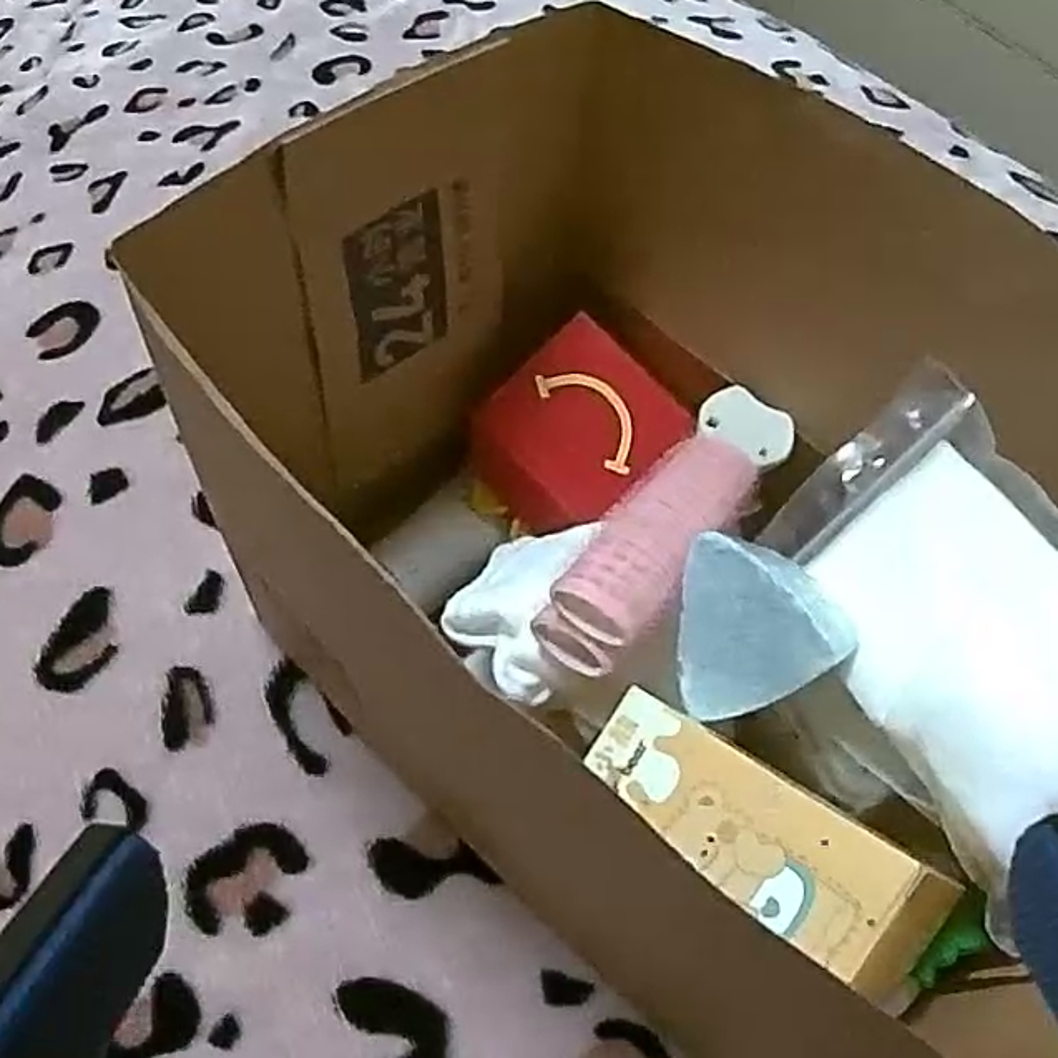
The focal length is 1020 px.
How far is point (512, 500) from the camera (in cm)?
30.6
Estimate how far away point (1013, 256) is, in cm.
21.3
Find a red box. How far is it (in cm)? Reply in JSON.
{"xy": [575, 424], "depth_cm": 28.8}
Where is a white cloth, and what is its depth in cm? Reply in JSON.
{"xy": [509, 622], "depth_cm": 24.0}
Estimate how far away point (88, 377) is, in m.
0.380
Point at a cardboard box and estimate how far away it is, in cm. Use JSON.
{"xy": [449, 680], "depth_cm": 16.4}
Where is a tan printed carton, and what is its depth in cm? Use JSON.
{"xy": [764, 846], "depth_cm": 19.3}
